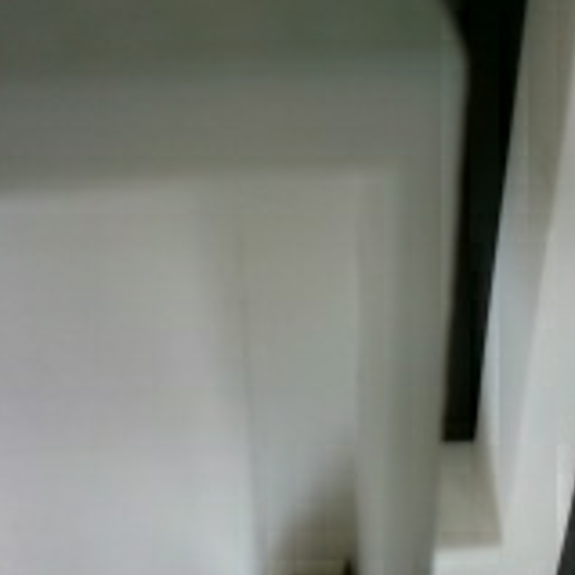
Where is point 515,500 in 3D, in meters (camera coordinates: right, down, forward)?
(0.071, 0.038, 0.173)

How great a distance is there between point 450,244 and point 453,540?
57mm

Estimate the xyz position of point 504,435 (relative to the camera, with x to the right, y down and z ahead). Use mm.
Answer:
(69, 26, 176)

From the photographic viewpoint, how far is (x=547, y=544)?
0.177 metres

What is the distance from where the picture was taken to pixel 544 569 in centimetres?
18.0

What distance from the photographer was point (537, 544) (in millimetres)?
177

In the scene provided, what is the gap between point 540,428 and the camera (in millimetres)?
165

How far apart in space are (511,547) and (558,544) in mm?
15

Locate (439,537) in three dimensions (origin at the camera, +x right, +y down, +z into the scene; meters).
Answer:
(0.050, 0.046, 0.184)

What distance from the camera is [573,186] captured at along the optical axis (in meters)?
0.144

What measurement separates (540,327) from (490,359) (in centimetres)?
2.9

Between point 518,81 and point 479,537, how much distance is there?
0.268ft

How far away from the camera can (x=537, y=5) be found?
0.492 feet

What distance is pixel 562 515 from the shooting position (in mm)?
173

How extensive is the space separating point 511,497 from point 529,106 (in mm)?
68

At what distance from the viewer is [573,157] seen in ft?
0.468

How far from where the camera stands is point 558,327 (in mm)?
155

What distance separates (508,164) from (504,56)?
0.019 metres
